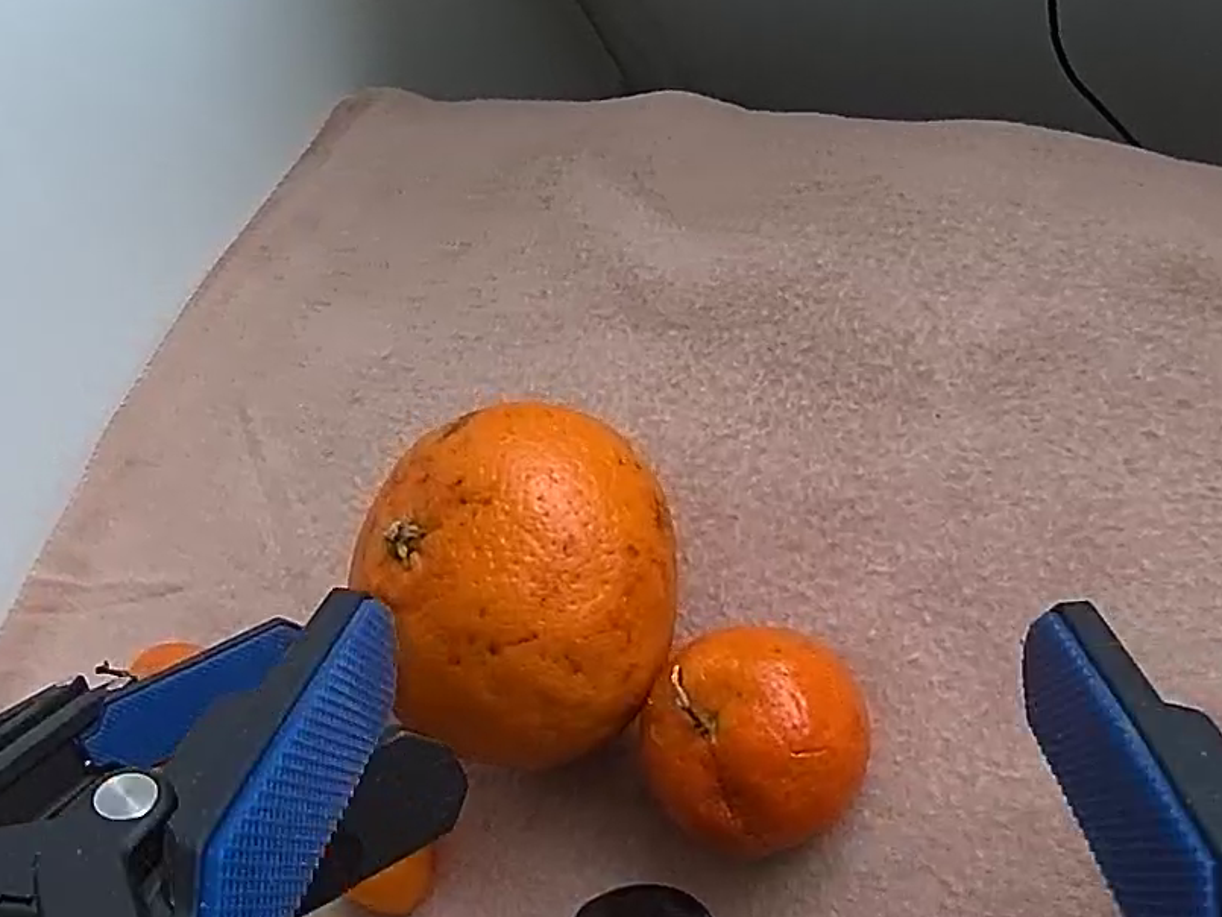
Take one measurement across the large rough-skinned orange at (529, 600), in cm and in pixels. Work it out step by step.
Actual size ≈ 6.5 cm
Edge pixels: (463, 417), (585, 752)
Size in pixels = √((585 − 463)² + (752 − 417)²) = 357 px
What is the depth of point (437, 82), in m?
0.417
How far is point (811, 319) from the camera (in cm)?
21.6
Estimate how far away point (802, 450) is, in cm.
19.9
